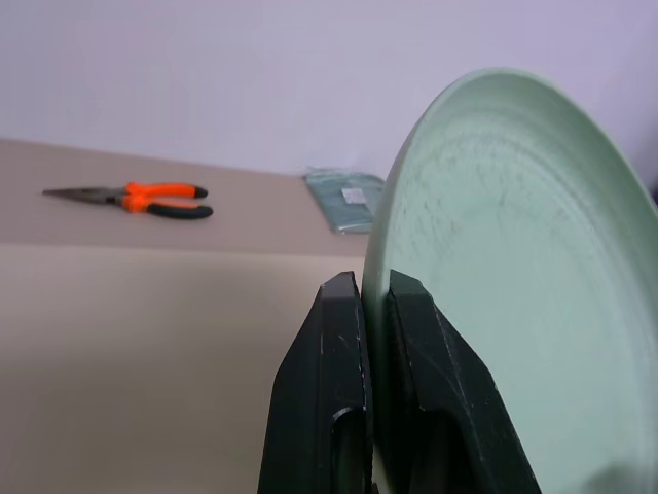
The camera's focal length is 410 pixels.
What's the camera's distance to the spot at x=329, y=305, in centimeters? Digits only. 7.7
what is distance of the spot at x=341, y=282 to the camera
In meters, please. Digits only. 0.084
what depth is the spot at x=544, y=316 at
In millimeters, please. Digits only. 165
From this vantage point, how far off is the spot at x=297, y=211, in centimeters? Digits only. 54.3
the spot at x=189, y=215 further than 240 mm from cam yes
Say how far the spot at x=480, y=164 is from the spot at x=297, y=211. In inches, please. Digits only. 15.9
